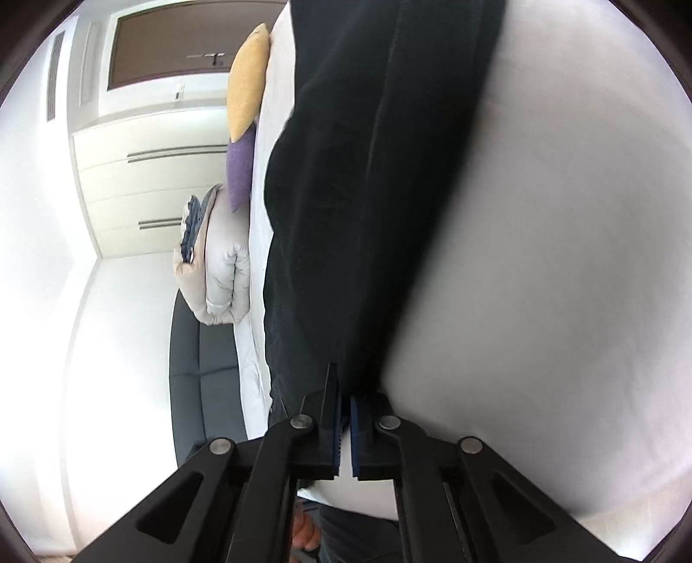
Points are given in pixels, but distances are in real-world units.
est. distance the point at (162, 474) to the point at (165, 409)	0.56 m
wardrobe (x, y)	(143, 173)
